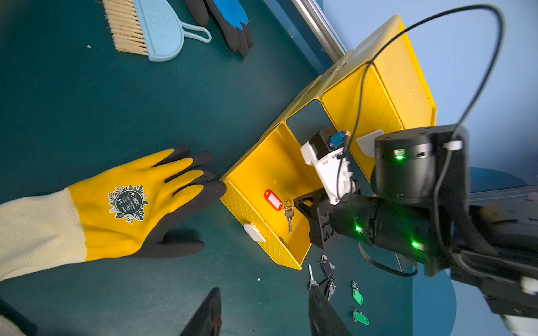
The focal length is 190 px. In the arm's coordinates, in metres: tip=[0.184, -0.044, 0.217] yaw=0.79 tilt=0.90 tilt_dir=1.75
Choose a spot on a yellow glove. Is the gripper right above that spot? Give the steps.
Yellow glove: pixel (111, 216)
Going straight down, the gripper lands at: (181, 250)
Error right in the image ≈ -0.075 m
Error up in the image ≈ 0.039 m
Image right, in the arm's axes = (cos(yaw), sin(yaw)) = (cos(0.79), sin(0.79)) = (0.704, 0.710)
Image up, in the arm's axes = (-sin(yaw), cos(yaw)) = (-0.710, 0.704)
Move = error right * image right + error up * image up = -0.075 * (0.704, 0.710) + 0.039 * (-0.710, 0.704) = (-0.080, -0.026) m
Goal = tip + move = (0.184, -0.044) + (-0.080, -0.026) = (0.104, -0.070) m
Length of the move = sqrt((-0.080)^2 + (-0.026)^2) = 0.084 m
Lined up (within 0.02 m)? 0.084 >= 0.02, so no
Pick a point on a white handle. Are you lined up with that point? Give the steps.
White handle: pixel (187, 26)
Going straight down, the gripper lands at: (181, 250)
Error right in the image ≈ -0.017 m, ignoring height (the point only appears right of the landing spot because of the viewpoint)
Error up in the image ≈ 0.337 m
Image right, in the arm's axes = (cos(yaw), sin(yaw)) = (cos(0.79), sin(0.79)) = (0.704, 0.710)
Image up, in the arm's axes = (-sin(yaw), cos(yaw)) = (-0.710, 0.704)
Move = error right * image right + error up * image up = -0.017 * (0.704, 0.710) + 0.337 * (-0.710, 0.704) = (-0.251, 0.225) m
Goal = tip + move = (0.184, -0.044) + (-0.251, 0.225) = (-0.067, 0.181) m
Length of the move = sqrt((-0.251)^2 + 0.225^2) = 0.337 m
Lined up (within 0.02 m)? 0.337 >= 0.02, so no
